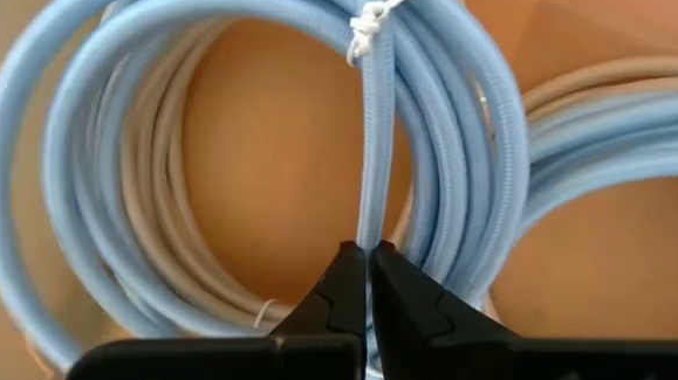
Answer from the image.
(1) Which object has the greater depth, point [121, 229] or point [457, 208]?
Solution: point [121, 229]
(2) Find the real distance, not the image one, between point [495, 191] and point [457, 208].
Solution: 0.4 inches
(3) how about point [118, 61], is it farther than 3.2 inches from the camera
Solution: yep
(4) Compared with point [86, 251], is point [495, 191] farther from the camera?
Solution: nope
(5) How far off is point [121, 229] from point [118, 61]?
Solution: 2.2 inches
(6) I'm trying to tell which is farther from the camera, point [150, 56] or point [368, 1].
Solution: point [150, 56]
